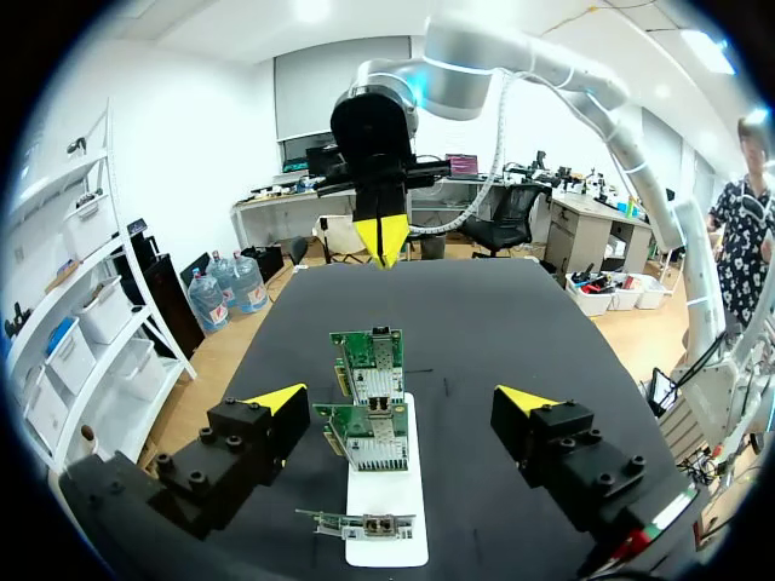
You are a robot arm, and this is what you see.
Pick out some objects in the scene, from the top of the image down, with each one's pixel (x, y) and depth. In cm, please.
- grey desk: [581, 226], 147.4 cm
- black office chair: [509, 228], 180.0 cm
- black office chair: [298, 246], 133.1 cm
- clear plastic water bottle: [222, 269], 165.9 cm
- clear plastic water bottle: [205, 293], 146.3 cm
- clear plastic water bottle: [251, 295], 174.0 cm
- white plastic bin: [591, 305], 148.3 cm
- grey desk: [469, 327], 44.5 cm
- green circuit board card: [368, 364], 23.6 cm

